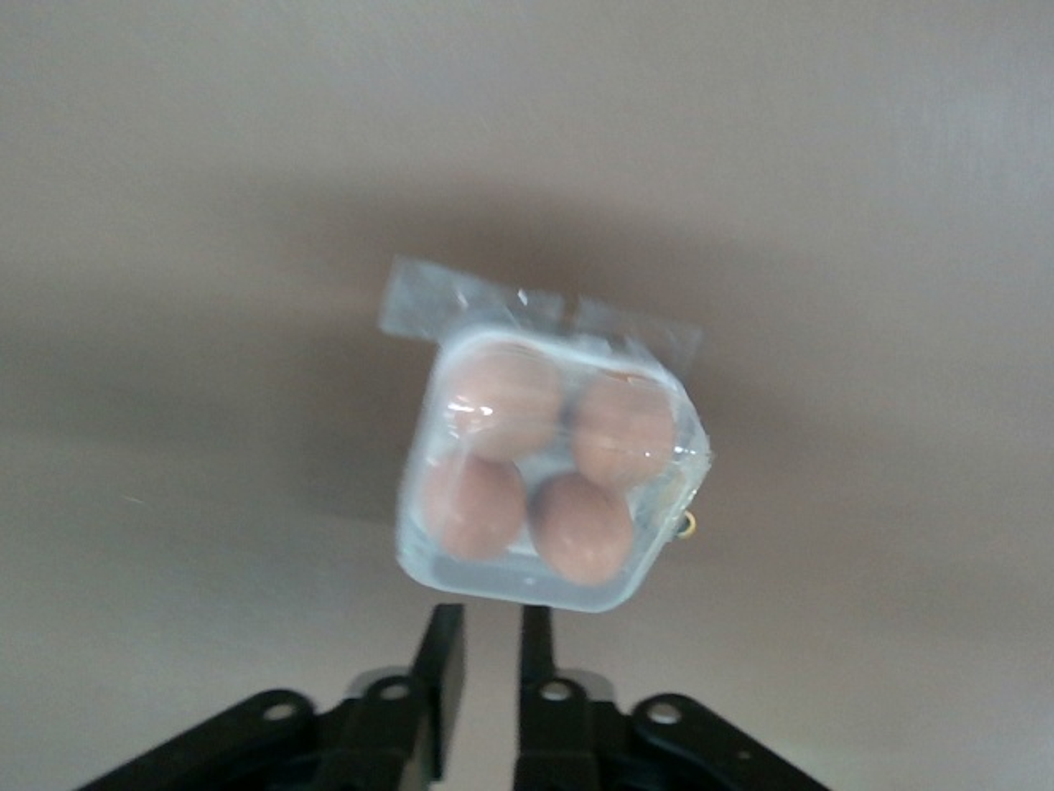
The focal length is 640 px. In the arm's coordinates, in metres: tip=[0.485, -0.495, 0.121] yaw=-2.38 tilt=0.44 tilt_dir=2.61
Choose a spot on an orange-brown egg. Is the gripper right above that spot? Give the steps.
Orange-brown egg: at (623, 437)
Where the gripper would land: (476, 485)
Offset right in the image ≈ 0.052 m
Offset up in the image ≈ 0.014 m
Image right, in the arm's axes = (cos(yaw), sin(yaw)) = (cos(-2.38), sin(-2.38)) = (-0.724, -0.690)
Image up, in the arm's axes = (-sin(yaw), cos(yaw)) = (0.690, -0.724)
Move = offset right * image right + offset up * image up = 0.052 * (-0.724, -0.690) + 0.014 * (0.690, -0.724) = (-0.028, -0.046) m
New position = tip + move = (0.485, -0.495) + (-0.028, -0.046) = (0.457, -0.541) m
Length of the move = sqrt((-0.028)^2 + (-0.046)^2) = 0.054 m
Lined up (within 0.02 m)? 0.054 >= 0.02, so no
